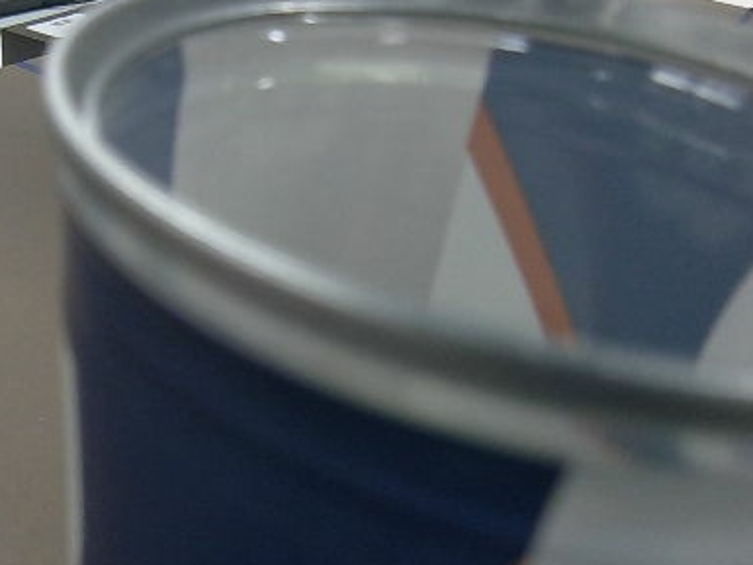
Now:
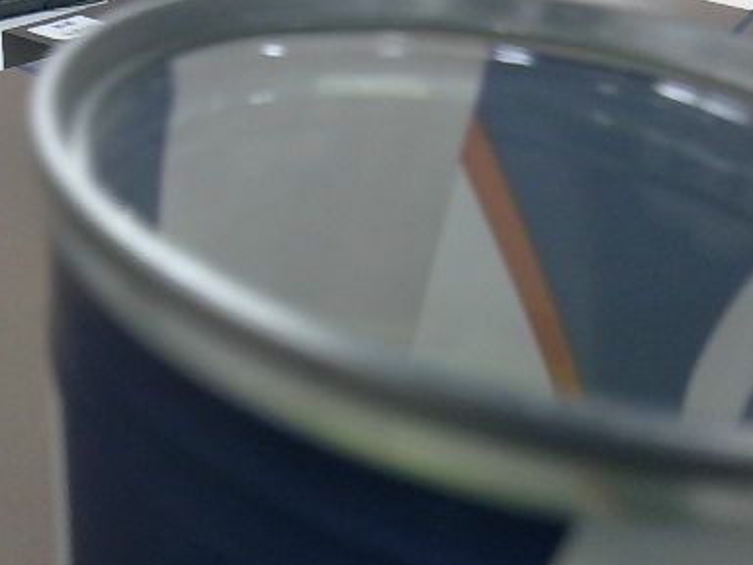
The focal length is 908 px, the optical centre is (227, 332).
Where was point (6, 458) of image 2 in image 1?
[5, 451]
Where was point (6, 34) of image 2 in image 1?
[5, 32]
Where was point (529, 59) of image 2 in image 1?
[524, 46]
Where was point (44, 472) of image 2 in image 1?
[42, 465]
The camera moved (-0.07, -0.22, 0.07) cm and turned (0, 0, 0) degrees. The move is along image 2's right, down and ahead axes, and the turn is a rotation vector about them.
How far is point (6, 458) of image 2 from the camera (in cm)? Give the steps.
In image 1: (5, 451)
Lens distortion: small
Without the rotation = (5, 451) rotated by (0, 0, 0) degrees = (5, 451)
Disparity in y = 451 − 458 = -7 px, too small to triangulate
Depth ≈ 33.5 cm
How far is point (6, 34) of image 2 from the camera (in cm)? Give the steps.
In image 1: (5, 32)
Lens distortion: small
Without the rotation = (5, 32) rotated by (0, 0, 0) degrees = (5, 32)
Disparity in y = 32 − 34 = -2 px, too small to triangulate
Depth ≈ 86.8 cm
